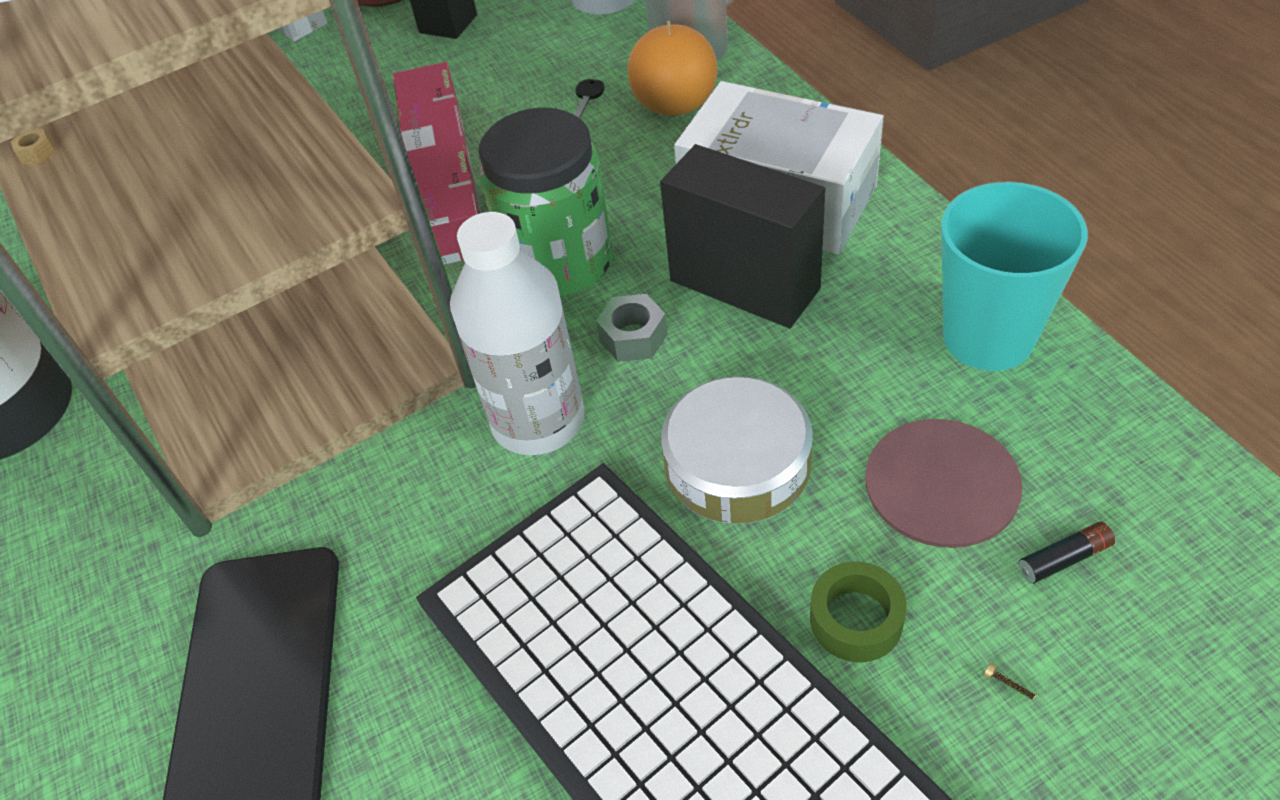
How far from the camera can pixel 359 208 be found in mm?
577

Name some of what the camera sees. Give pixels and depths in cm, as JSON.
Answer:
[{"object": "can", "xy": [737, 449], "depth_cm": 59.2}]

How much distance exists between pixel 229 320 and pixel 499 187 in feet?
0.71

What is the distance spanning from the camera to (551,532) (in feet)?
1.94

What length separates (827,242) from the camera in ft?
2.38

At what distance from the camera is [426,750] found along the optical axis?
21.17 inches

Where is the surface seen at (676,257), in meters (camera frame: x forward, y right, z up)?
(0.706, 0.024, 0.094)

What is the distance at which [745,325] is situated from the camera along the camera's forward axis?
69.7cm

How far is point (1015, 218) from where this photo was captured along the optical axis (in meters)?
0.64

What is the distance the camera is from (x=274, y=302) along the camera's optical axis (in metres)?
0.73

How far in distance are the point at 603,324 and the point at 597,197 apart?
3.23 inches

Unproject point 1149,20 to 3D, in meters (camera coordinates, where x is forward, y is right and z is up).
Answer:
(2.163, 1.027, 0.765)

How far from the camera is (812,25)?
89.25 inches

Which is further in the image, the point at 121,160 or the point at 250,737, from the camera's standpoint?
the point at 121,160

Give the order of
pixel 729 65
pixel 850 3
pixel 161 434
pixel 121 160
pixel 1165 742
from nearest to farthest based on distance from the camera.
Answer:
pixel 1165 742 → pixel 121 160 → pixel 161 434 → pixel 729 65 → pixel 850 3

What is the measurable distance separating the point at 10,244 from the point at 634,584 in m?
0.59

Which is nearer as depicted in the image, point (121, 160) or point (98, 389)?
point (98, 389)

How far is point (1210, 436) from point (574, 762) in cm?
39.9
